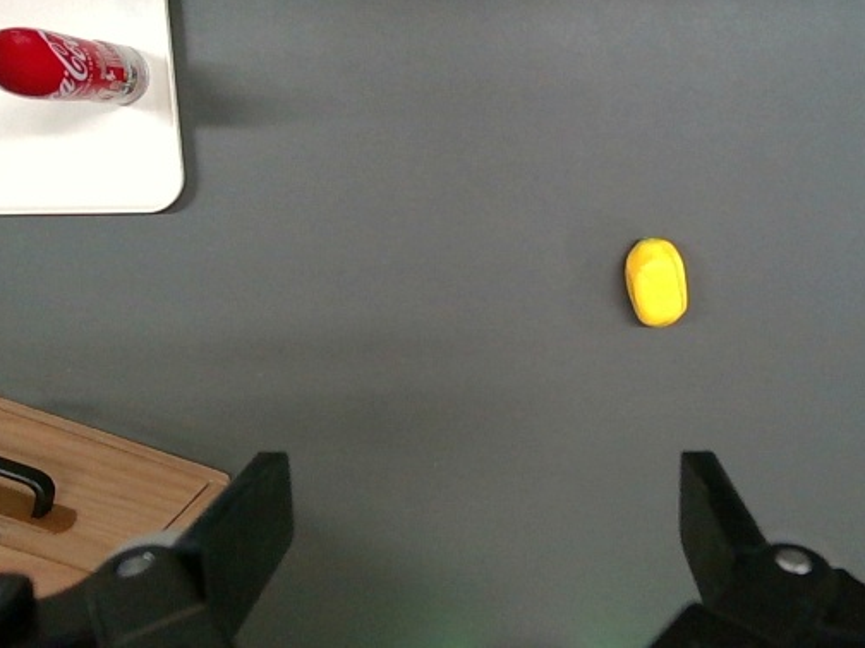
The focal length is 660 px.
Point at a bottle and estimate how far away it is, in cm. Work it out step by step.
Position in the image: (36, 64)
Opposite edges: (49, 98), (58, 35)
Size in pixels = √((58 − 49)² + (98 − 35)²) = 64 px
Physical size ≈ 4.8 cm
Depth = focal length × physical size ÷ size in pixels = 660 × 4.8 ÷ 64 = 49.5 cm
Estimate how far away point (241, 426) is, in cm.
64.1
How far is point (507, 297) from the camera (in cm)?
62.0
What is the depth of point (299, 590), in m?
0.671
